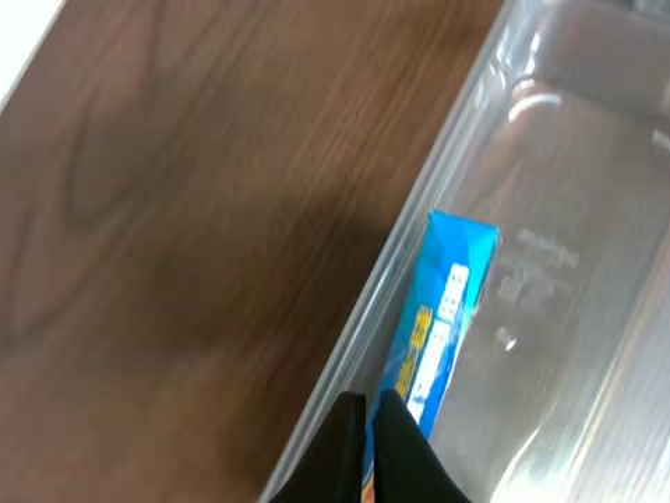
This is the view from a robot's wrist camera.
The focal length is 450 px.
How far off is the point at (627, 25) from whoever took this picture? about 10.3 in
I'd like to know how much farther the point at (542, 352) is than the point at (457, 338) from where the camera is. about 3.7 in
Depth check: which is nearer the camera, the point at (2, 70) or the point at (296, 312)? the point at (296, 312)
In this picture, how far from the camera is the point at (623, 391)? about 8.9 in
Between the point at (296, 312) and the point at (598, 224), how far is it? about 7.0 in
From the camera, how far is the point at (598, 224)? about 9.6 in
